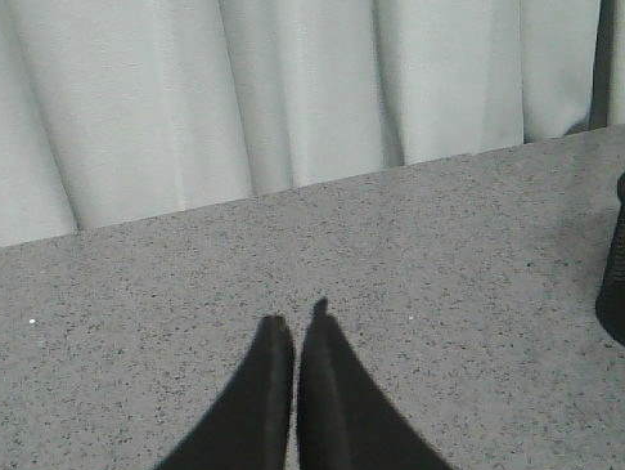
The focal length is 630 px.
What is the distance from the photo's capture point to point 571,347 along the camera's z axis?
1.365 feet

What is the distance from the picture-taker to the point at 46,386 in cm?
40.8

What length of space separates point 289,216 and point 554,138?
295mm

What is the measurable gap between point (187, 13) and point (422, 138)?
26.0 centimetres

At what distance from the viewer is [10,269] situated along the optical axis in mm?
509

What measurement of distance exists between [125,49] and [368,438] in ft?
1.558

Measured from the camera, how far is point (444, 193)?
0.571m

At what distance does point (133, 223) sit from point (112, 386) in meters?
0.186

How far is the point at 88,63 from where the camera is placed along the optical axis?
0.496 m

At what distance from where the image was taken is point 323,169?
0.598 meters

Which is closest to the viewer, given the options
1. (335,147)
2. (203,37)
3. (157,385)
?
(157,385)

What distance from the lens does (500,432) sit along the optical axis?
36.7 centimetres

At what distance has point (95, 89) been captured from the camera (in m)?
0.508

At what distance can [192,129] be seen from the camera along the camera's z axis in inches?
20.54

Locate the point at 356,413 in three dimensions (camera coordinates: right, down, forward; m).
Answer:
(0.005, 0.022, 0.082)

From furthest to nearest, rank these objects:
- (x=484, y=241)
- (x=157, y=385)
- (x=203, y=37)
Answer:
(x=484, y=241) → (x=203, y=37) → (x=157, y=385)

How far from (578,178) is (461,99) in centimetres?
12.7

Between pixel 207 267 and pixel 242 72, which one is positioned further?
pixel 242 72

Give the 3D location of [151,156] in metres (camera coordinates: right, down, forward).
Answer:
(-0.140, -0.068, 0.544)

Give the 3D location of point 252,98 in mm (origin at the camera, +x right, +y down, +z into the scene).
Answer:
(-53, -121, 555)

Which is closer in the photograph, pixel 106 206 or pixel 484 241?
pixel 484 241

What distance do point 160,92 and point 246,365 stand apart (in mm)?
448

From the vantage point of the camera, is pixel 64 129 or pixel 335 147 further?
pixel 335 147
